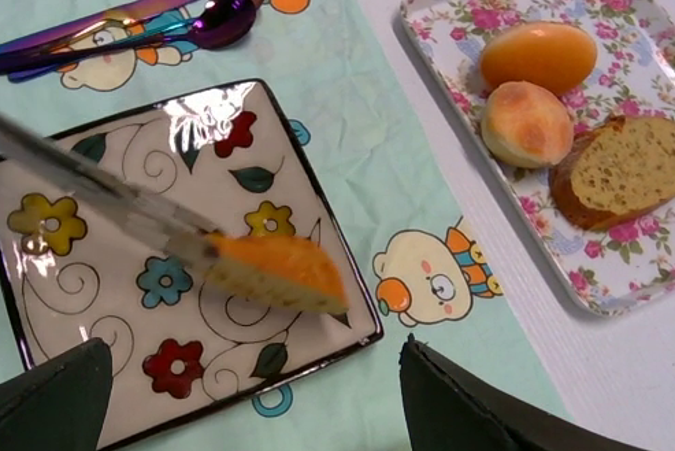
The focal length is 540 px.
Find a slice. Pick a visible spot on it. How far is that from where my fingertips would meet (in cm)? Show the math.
Where the fingertips would meet: pixel (255, 353), depth ≈ 14.9 cm
Slice: pixel (626, 167), depth ≈ 37.8 cm
Forward = object depth - fingertip depth = 37.8 - 14.9 = 22.9 cm
Right of the fingertips ≈ 25.5 cm
Down from the fingertips ≈ -10.6 cm
Total distance = √(forward² + right² + down²) = √(22.9² + 25.5² + (-10.6)²) = 35.9 cm
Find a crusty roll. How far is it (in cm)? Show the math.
Location: (526, 121)
Opposite edges: (481, 125), (572, 125)
Span in pixels = 572 - 481 = 91 px
Real span ≈ 6.4 cm
Depth = focal length · real span / span in pixels = 540 · 6.4 / 91 = 38.0 cm
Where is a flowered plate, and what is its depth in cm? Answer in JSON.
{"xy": [193, 350], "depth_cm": 33.4}
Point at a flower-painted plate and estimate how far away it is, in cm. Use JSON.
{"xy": [651, 73], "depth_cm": 43.4}
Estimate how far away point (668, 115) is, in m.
0.422
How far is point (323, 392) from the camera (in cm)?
34.1
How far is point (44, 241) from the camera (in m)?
0.348
